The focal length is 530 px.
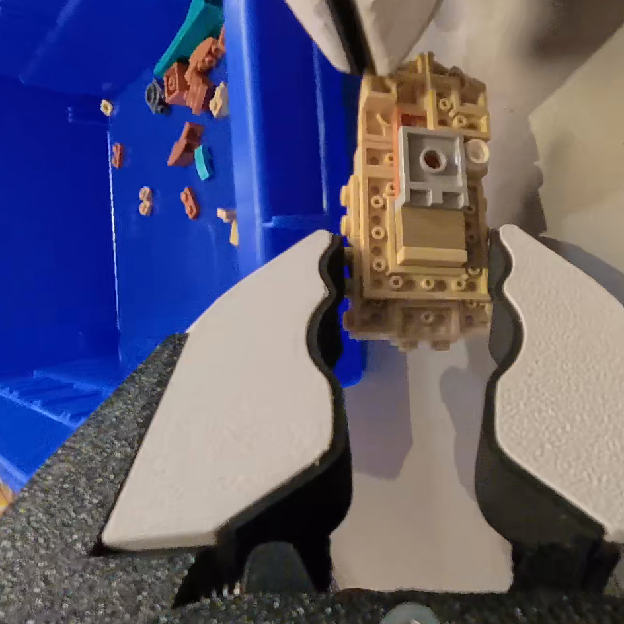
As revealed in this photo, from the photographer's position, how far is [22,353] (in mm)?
386

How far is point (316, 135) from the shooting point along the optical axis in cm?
16.7

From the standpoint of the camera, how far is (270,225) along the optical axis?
15.8cm

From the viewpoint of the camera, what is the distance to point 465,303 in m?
0.128

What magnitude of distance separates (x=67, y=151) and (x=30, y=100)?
0.037m

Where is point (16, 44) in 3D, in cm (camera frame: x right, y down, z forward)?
(-16.3, -15.6, 33.7)

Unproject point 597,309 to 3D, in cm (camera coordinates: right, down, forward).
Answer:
(5.3, -0.1, 8.9)

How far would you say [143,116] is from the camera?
358 mm

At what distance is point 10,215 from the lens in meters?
0.381

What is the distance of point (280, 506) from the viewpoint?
0.070 m

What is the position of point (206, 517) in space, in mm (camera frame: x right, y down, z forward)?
(-11, 24, 70)

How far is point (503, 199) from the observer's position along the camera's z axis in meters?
0.146

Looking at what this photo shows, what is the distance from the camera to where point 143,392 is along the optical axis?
0.089 metres
